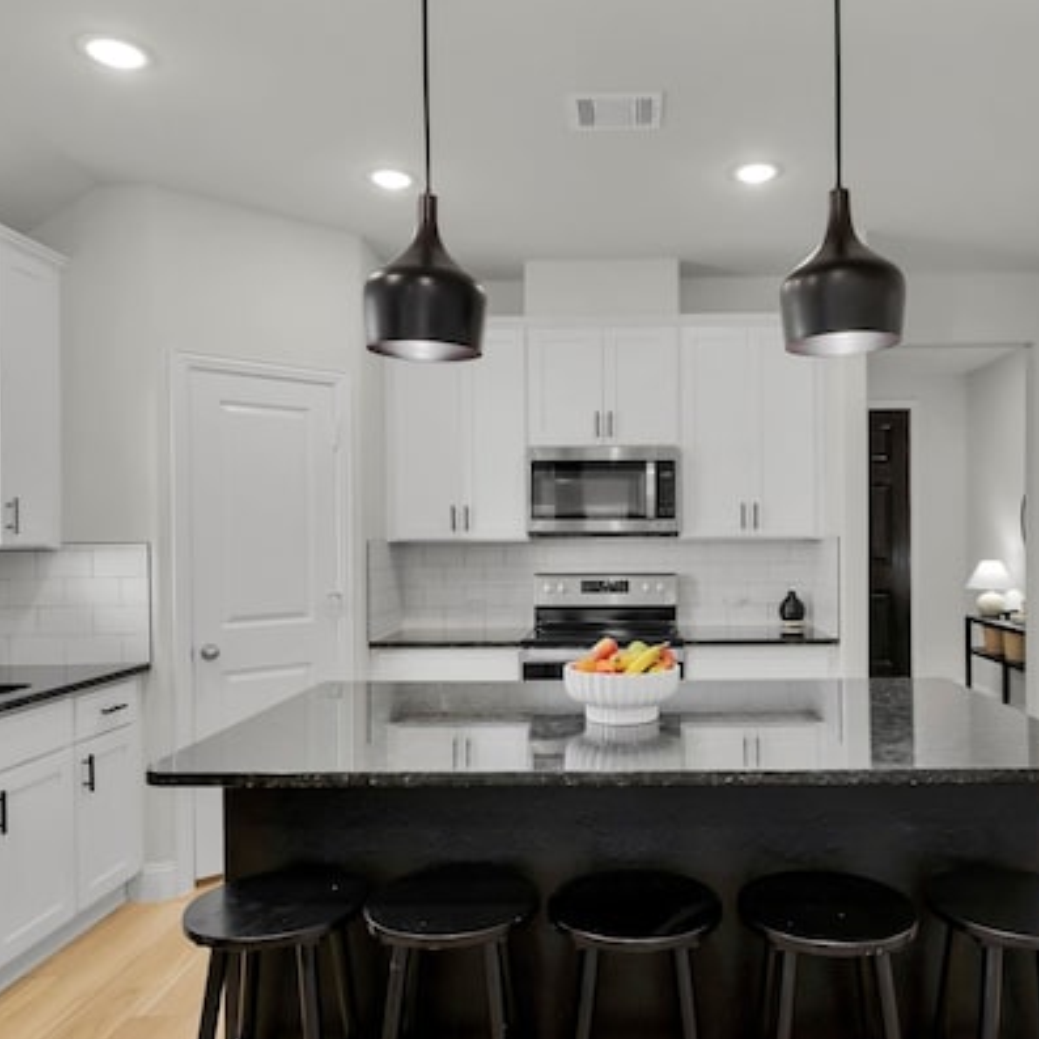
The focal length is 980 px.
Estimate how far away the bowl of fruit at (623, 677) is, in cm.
235.9
